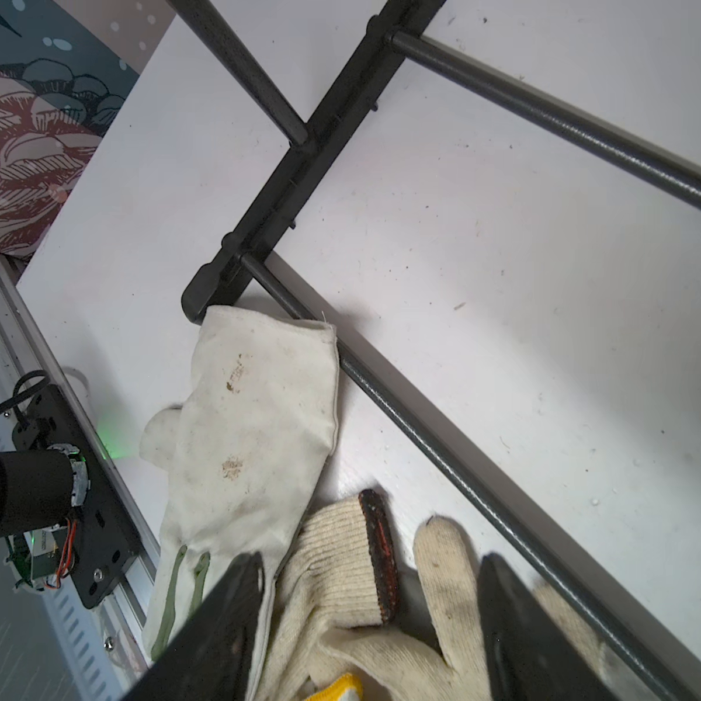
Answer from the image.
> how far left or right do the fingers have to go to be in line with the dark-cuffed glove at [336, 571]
My estimate is 1.9 cm to the left.
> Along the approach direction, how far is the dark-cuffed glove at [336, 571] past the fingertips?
9.7 cm in the pointing direction.
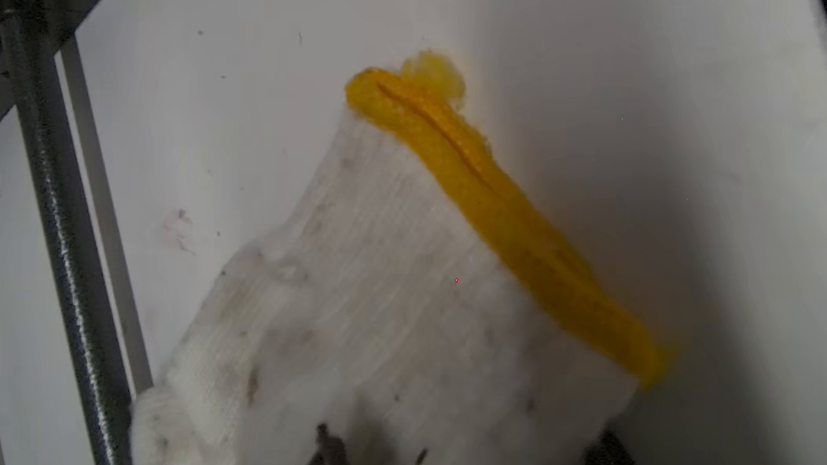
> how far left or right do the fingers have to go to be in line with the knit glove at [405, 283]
My estimate is 1.1 cm to the left.
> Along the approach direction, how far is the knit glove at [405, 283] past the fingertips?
2.0 cm in the pointing direction.
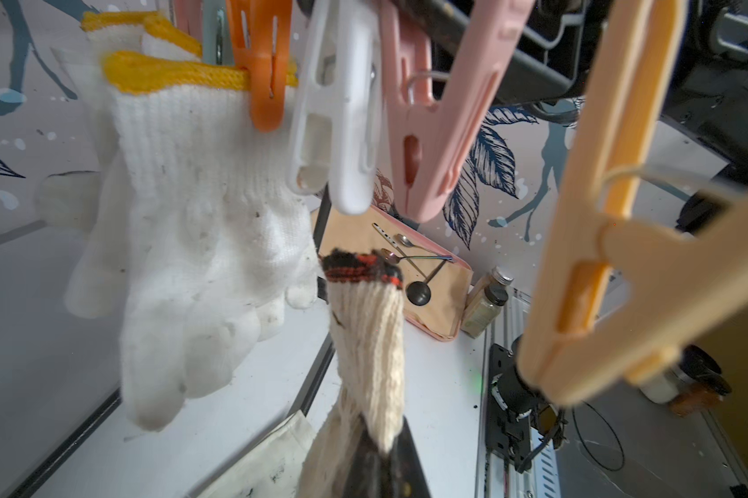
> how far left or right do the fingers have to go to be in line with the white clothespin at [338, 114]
My estimate is 1.0 cm to the left.
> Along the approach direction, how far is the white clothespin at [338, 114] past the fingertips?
1.4 cm in the pointing direction.
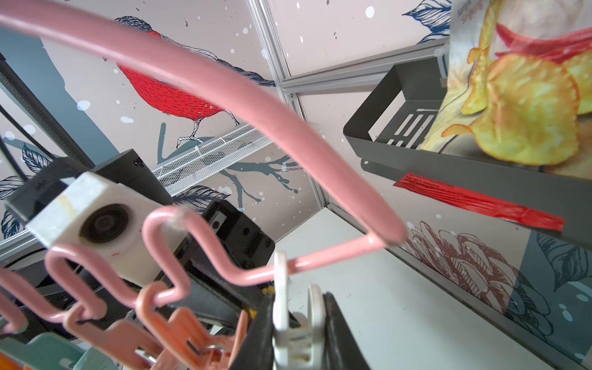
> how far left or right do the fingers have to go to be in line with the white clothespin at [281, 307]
My estimate is 0.6 cm to the left.
